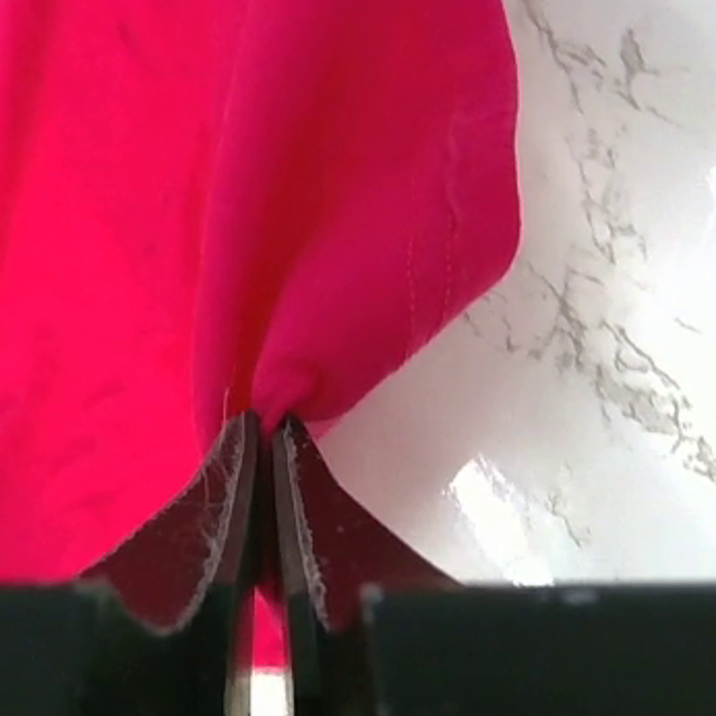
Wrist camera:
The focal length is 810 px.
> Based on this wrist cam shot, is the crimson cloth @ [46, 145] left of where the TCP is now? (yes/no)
yes
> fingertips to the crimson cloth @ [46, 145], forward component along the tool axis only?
15 cm
